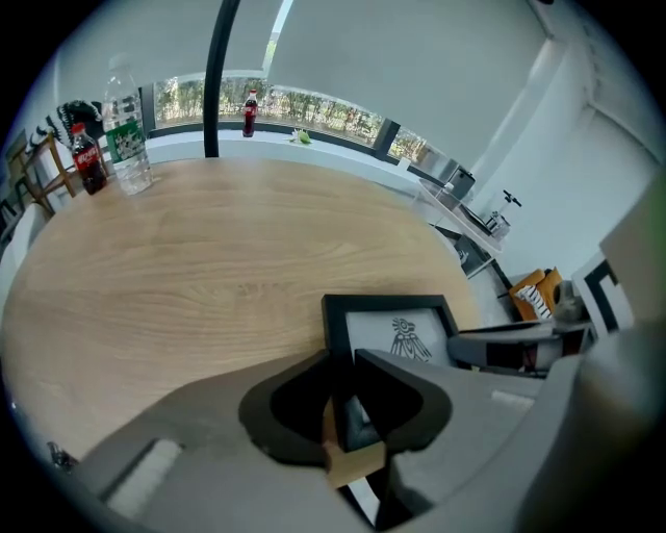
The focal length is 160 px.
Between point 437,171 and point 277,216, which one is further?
point 437,171

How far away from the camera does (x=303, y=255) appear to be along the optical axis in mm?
163

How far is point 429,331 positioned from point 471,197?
5.320 ft

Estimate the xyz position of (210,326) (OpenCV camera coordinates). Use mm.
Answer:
(-96, 41, 95)

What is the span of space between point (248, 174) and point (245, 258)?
198 millimetres

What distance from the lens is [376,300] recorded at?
0.134 metres

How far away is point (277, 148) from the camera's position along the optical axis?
0.629m

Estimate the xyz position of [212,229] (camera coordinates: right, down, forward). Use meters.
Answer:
(-0.140, -0.047, 0.144)

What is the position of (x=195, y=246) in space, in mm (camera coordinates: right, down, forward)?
(-146, -26, 126)

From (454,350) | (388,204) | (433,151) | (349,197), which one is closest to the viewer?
(454,350)

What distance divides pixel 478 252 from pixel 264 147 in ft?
4.546

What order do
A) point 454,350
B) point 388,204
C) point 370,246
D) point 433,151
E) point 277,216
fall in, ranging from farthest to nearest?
point 433,151 → point 388,204 → point 370,246 → point 277,216 → point 454,350

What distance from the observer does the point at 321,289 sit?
0.479 feet

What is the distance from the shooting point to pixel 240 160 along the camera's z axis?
25.8 cm

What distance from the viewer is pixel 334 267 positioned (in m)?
0.167

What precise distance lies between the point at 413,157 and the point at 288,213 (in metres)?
1.478

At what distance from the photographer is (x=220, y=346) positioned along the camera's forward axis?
9.1cm

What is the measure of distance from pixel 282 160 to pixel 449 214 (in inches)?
24.18

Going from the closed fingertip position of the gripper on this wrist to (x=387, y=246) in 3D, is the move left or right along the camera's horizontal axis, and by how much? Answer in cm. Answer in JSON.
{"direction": "right", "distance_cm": 6.3}

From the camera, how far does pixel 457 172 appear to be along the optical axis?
3.326ft

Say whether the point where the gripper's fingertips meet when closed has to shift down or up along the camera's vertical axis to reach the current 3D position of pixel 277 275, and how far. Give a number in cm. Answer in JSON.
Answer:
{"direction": "up", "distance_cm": 5.0}

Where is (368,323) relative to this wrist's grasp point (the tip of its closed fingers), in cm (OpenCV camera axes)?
(1.7, -1.0, 1.8)

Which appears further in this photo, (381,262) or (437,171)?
(437,171)

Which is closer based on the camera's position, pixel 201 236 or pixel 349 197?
pixel 201 236

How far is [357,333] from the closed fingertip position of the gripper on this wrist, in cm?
1.4

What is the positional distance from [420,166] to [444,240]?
78.5 cm

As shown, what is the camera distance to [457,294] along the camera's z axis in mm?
215
